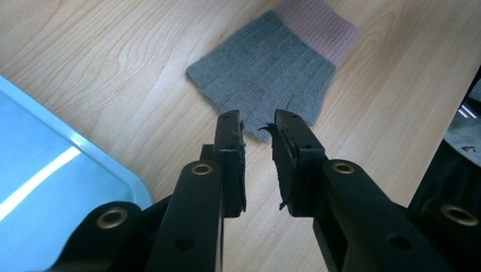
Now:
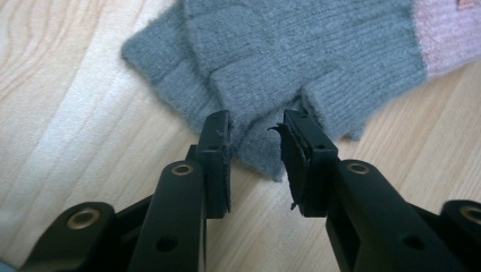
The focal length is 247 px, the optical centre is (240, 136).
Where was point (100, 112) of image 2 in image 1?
[169, 101]
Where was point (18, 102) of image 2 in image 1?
[128, 91]
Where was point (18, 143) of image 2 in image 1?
[126, 112]
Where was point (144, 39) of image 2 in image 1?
[198, 66]
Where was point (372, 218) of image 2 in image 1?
on the gripper
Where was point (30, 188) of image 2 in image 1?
[129, 137]
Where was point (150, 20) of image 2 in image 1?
[201, 57]
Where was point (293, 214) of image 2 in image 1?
[273, 169]
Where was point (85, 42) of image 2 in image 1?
[165, 63]
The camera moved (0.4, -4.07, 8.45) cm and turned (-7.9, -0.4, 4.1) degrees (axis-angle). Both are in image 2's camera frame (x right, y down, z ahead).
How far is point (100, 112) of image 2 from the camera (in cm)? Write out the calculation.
In image 1: (169, 101)
Lens distortion: small
Without the rotation = (169, 101) rotated by (7.9, 0.4, -4.1) degrees = (165, 71)
Shift in x = 165 − 100 = 65 px
Pixels from centre = 165 − 240 = -75 px
Depth = (focal length × move right − pixels from centre × move ahead) / shift = (247 × 0.4 − (-75) × 8.45) / 65 = (98.8 − (-633.75)) / 65 = 732.55 / 65 = 11.3 cm
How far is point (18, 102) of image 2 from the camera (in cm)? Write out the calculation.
In image 1: (128, 91)
Lens distortion: small
Without the rotation = (128, 91) rotated by (7.9, 0.4, -4.1) degrees = (122, 63)
Shift in x = 122 − 18 = 104 px
Pixels from centre = 122 − 240 = -118 px
Depth = (focal length × move right − pixels from centre × move ahead) / shift = (247 × 0.4 − (-118) × 8.45) / 104 = (98.8 − (-997.1)) / 104 = 1095.9 / 104 = 10.5 cm
